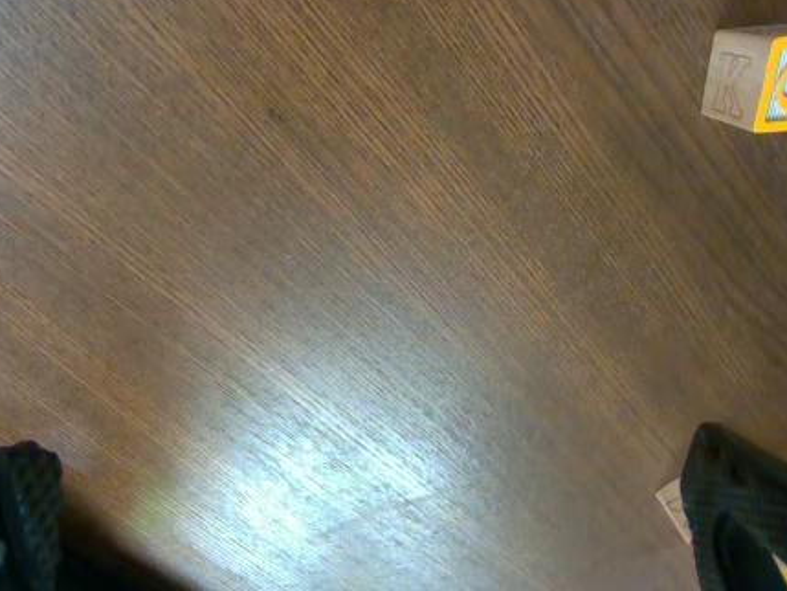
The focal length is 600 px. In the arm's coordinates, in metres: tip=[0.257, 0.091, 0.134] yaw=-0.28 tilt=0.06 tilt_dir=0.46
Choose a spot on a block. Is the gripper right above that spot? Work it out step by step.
Block: pixel (782, 70)
Going straight down, the gripper lands at: (334, 195)
Gap right in the picture ~ 0.142 m
Gap up in the picture ~ 0.050 m
Picture right, in the arm's axes = (cos(yaw), sin(yaw)) = (cos(-0.28), sin(-0.28)) = (0.961, -0.276)
Picture up, in the arm's axes = (-sin(yaw), cos(yaw)) = (0.276, 0.961)
Move = gap right * picture right + gap up * picture up = 0.142 * (0.961, -0.276) + 0.050 * (0.276, 0.961) = (0.150, 0.009) m
Target = tip + move = (0.257, 0.091) + (0.150, 0.009) = (0.407, 0.100) m
Length of the move = sqrt(0.150**2 + 0.009**2) = 0.150 m
Lined up (within 0.02 m)? 0.150 >= 0.02, so no
